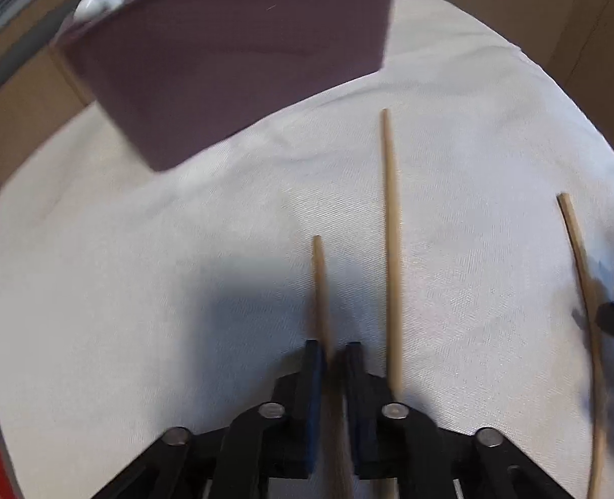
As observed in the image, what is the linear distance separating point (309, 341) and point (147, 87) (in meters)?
0.136

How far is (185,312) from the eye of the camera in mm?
138

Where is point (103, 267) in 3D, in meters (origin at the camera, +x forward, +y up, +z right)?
(0.153, -0.009, -0.119)

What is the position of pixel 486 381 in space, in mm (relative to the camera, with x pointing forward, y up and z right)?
(112, -58, 79)

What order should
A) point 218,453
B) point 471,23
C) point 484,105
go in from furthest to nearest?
1. point 471,23
2. point 484,105
3. point 218,453

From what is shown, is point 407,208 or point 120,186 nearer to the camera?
point 407,208

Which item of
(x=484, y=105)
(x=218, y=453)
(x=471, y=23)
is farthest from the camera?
(x=471, y=23)

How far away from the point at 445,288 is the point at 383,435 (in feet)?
0.264

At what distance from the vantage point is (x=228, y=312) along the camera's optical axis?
136mm

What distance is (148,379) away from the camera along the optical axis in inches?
5.01

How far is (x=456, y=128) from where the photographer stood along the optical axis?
165 millimetres

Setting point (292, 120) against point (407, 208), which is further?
point (292, 120)

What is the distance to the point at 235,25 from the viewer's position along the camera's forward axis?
114mm

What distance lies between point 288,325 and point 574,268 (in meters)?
0.157

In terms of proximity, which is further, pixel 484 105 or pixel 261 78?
pixel 484 105

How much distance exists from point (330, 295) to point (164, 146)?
0.120 meters

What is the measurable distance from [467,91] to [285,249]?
0.168 m

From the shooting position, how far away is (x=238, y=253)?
14.7 centimetres

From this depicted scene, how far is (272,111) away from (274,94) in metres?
0.012

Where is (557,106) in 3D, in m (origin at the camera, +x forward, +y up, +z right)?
(0.161, 0.115, 0.187)

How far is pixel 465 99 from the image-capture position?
0.175 metres

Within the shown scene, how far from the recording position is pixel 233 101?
154 mm

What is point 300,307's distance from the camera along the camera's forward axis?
0.441ft
